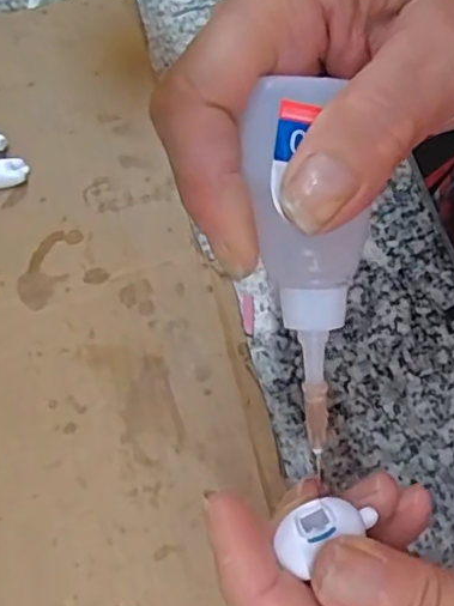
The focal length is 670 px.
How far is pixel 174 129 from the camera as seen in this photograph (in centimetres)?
15.3

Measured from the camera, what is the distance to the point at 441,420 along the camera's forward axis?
0.254 m

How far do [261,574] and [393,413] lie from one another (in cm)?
11.3

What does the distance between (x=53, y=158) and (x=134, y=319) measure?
0.092 m

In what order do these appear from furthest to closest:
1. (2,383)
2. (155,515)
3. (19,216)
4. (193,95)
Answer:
(19,216) → (2,383) → (155,515) → (193,95)

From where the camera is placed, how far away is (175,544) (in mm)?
249

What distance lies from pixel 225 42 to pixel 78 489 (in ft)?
0.583

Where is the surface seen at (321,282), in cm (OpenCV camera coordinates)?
(2.4, -0.5, 16.3)

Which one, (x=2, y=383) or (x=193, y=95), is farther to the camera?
(x=2, y=383)

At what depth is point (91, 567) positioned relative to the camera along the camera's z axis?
0.251m

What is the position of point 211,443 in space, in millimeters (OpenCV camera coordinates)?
(-5, 53, 260)

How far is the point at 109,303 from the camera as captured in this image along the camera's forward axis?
11.36 inches

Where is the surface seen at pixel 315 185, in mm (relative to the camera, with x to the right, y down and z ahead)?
(20, -27, 148)

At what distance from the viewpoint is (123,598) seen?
246 millimetres

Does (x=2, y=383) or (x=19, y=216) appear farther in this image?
(x=19, y=216)

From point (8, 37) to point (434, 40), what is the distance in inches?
10.43

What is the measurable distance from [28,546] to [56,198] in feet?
0.477

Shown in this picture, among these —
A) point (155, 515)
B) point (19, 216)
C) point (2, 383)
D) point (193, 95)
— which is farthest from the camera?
point (19, 216)

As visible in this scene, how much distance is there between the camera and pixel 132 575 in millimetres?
248

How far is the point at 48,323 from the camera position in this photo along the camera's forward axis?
0.289 m

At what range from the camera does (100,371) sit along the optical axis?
27.8 centimetres

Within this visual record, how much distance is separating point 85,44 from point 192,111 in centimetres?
22.0
